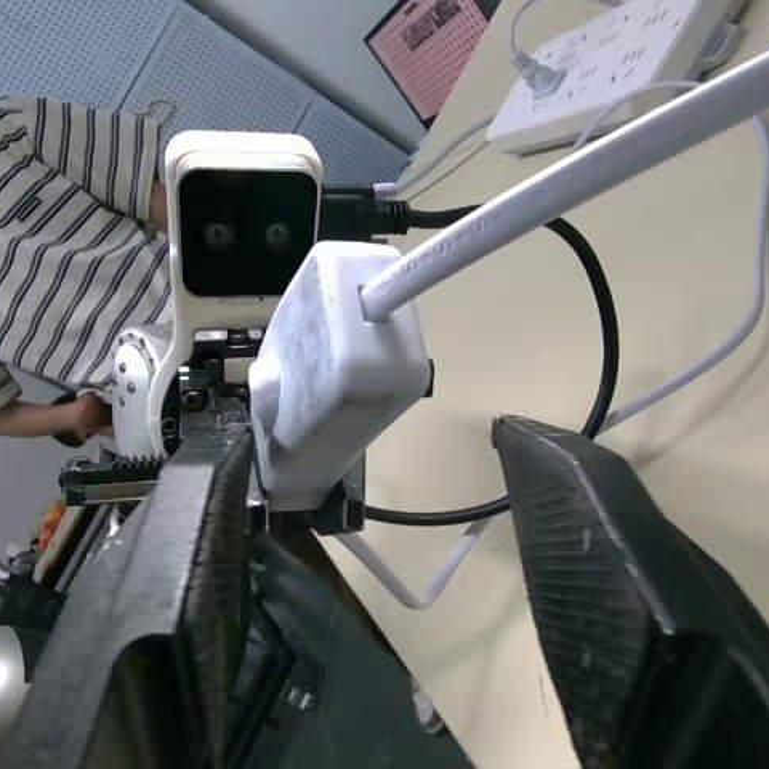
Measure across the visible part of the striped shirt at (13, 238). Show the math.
Physical span ≈ 43.0 cm
Endpoints: (1, 102), (26, 370)
Apparent span = sqrt((26 - 1)^2 + (370 - 102)^2) = 269 px
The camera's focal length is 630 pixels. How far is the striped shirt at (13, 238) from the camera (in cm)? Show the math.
Distance from the camera = focal length * physical span / apparent span = 630 * 43.0 / 269 = 100.7 cm
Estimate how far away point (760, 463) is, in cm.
23.3
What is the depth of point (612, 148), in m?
0.065
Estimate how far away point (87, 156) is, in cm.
101.7
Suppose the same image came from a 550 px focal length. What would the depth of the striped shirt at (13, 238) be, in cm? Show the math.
Distance from the camera = focal length * physical span / apparent span = 550 * 43.0 / 269 = 87.9 cm
